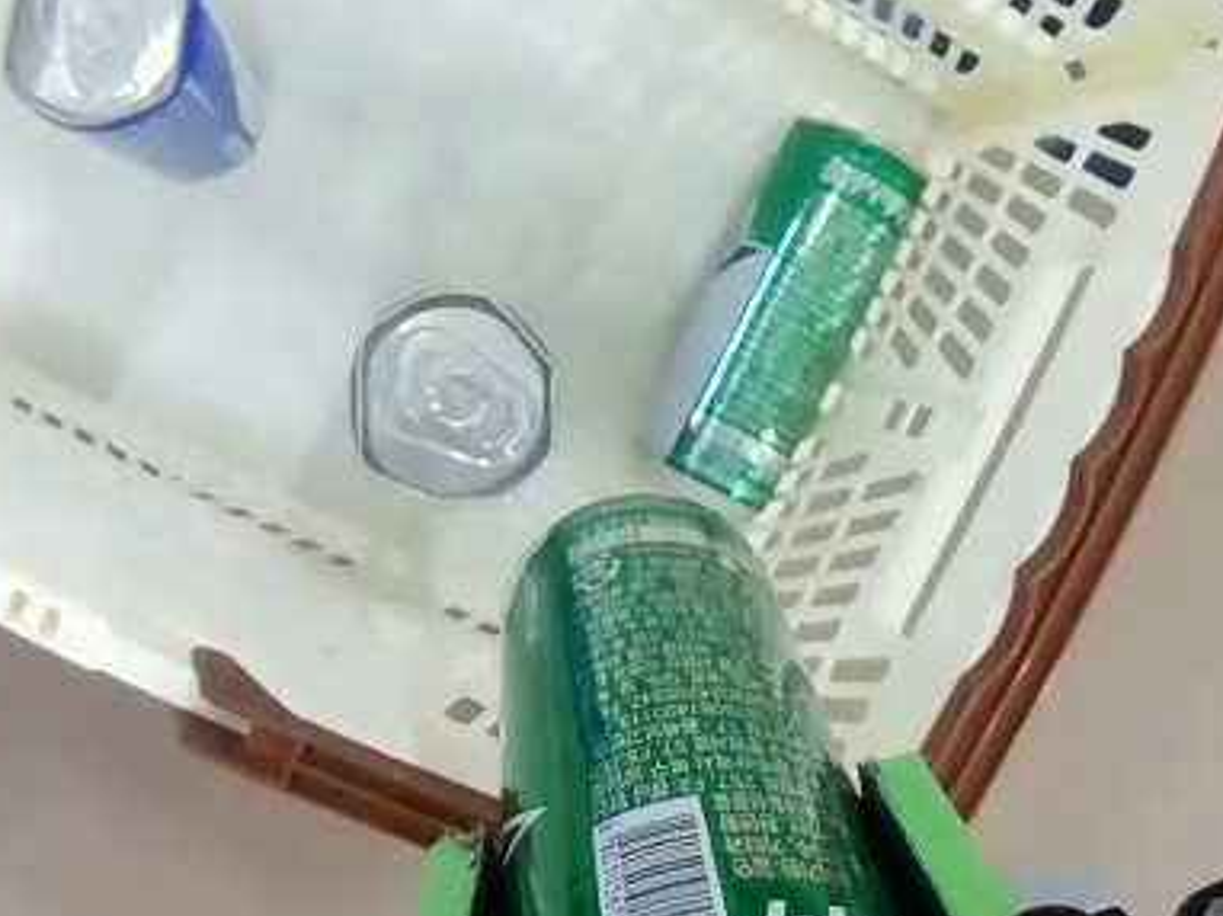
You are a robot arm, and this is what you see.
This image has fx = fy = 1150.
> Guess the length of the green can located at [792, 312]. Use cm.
Looks like 13.1 centimetres.
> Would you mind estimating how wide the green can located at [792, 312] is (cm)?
Somewhere near 5.3 centimetres.
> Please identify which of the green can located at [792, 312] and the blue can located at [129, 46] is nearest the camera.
The blue can is the nearer one.
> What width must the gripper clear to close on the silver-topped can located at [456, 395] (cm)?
Somewhere near 5.1 centimetres.
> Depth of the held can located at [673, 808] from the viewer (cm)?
Depth: 12.0 centimetres.
